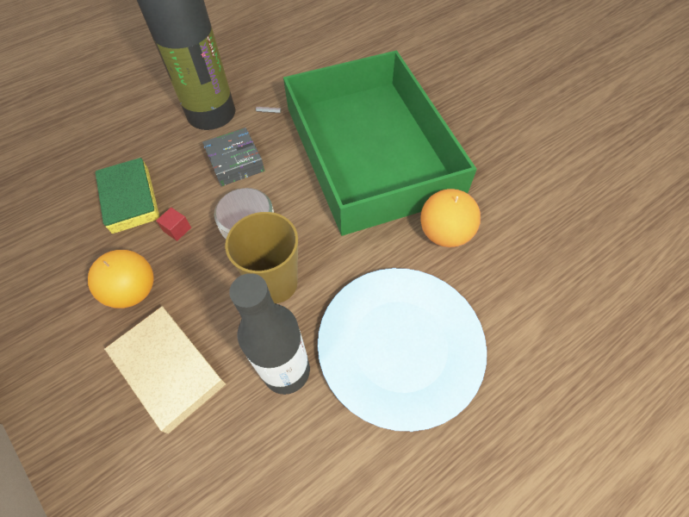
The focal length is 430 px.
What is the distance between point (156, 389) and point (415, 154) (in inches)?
20.38

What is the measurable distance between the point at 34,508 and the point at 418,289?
0.500m

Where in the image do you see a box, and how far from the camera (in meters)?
(233, 156), 0.683 meters

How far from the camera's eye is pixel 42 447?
49.9cm

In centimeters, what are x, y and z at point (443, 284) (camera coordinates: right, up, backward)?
(13.5, -3.6, -58.1)

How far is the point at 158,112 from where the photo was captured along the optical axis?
2.558 feet

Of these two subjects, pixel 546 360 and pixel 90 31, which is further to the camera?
pixel 90 31

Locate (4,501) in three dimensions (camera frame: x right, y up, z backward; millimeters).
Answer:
(-336, -240, -424)

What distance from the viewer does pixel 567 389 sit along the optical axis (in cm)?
52.4

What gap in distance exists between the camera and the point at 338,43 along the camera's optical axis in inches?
34.44

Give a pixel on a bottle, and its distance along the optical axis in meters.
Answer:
[270, 336], 0.386 meters

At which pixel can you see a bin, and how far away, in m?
[375,140], 0.733 m

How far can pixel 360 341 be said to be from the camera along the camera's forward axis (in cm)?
55.4

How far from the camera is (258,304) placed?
13.24 inches

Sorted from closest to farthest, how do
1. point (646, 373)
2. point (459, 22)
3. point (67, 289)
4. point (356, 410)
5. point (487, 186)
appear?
point (356, 410), point (646, 373), point (67, 289), point (487, 186), point (459, 22)

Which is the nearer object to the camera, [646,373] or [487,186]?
[646,373]

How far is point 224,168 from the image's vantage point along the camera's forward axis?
671 mm

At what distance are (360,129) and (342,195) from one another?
5.79 inches

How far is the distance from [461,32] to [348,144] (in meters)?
0.395

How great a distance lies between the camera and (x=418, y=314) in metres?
0.571
